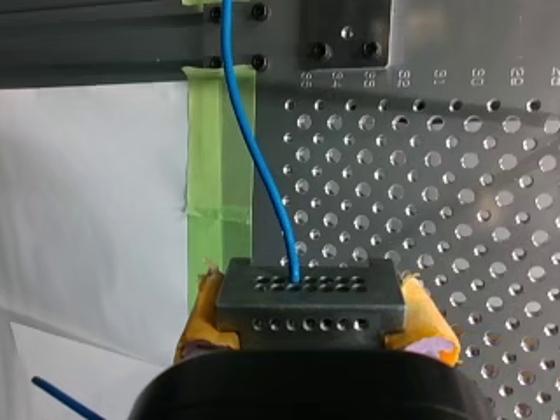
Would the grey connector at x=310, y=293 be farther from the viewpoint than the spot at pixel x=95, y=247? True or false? False
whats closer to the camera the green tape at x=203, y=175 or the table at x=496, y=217 The table is the nearer one.
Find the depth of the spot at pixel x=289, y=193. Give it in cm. The camera is 33.9 cm from the spot at pixel x=289, y=193.
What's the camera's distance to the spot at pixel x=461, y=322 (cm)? About 30.5 cm.
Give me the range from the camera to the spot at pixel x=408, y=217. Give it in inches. Roughly 12.2 in.
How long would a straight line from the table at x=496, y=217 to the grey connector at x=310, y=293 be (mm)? ~209 mm
